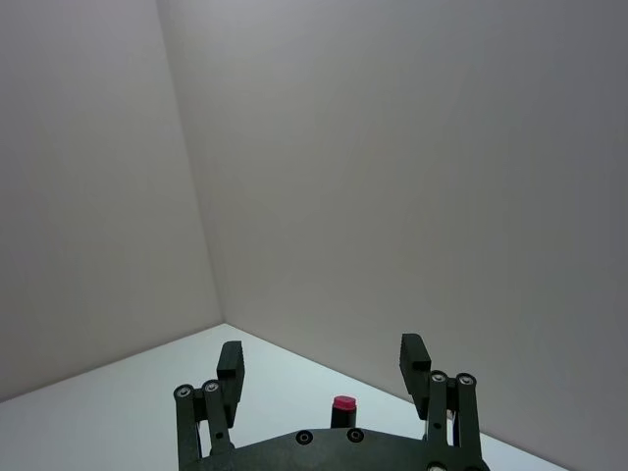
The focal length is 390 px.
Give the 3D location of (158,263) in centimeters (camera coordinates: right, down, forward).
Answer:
(-31.9, 5.8, 80.6)

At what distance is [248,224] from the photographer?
72.1cm

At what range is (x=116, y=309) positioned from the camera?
0.764 metres

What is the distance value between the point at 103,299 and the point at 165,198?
9.13 inches

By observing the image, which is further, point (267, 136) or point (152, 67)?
point (152, 67)

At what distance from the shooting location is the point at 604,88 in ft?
0.870

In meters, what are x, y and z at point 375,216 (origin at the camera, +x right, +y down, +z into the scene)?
(0.079, -0.024, 0.474)

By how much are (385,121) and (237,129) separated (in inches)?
12.83

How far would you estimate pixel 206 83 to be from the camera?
0.717 meters

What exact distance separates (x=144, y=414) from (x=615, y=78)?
0.668m

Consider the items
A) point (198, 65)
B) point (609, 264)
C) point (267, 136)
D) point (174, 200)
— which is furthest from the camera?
point (174, 200)

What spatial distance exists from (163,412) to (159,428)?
3.5cm

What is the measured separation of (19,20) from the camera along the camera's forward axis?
0.617m

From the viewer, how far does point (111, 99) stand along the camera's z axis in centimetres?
71.5

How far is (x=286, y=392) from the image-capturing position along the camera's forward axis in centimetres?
57.1

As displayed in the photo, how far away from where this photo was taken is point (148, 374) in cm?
69.4

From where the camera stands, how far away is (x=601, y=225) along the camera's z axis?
285mm

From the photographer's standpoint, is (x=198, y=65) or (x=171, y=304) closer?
(x=198, y=65)

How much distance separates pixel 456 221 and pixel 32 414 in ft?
2.383

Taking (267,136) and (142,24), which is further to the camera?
(142,24)

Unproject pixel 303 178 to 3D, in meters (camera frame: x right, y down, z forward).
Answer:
(-0.011, -0.085, 0.568)

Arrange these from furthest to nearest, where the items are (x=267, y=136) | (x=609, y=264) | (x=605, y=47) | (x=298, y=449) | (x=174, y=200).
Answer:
(x=174, y=200) → (x=267, y=136) → (x=609, y=264) → (x=605, y=47) → (x=298, y=449)

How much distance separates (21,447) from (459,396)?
0.674 m
